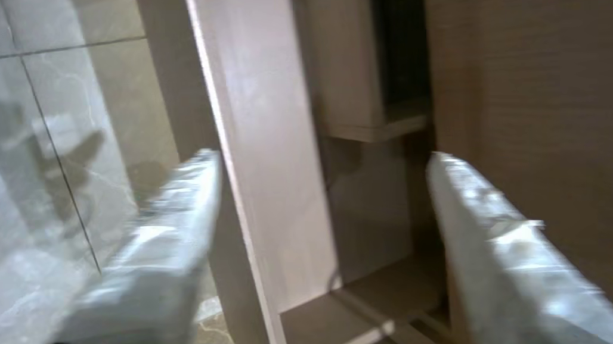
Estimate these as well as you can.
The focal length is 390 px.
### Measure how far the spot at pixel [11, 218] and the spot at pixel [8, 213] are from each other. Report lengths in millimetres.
Best guess: 9mm.

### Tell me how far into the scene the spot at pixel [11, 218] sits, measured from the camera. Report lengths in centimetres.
Close to 60.4cm.

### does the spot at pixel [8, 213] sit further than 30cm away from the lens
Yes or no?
Yes

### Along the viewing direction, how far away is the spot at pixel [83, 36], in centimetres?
It's roughly 62.8cm from the lens.

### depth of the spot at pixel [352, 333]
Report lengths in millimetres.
Approximately 516mm.

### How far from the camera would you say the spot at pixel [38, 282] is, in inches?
I'd estimate 24.9in.

